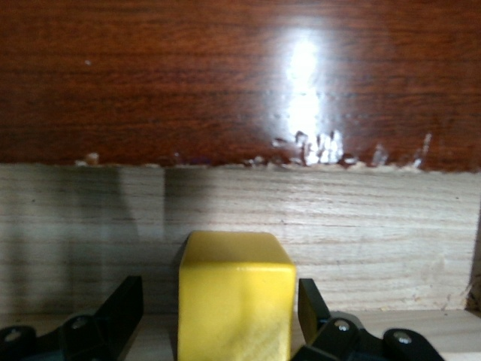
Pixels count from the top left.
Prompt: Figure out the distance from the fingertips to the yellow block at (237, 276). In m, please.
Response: 0.045m

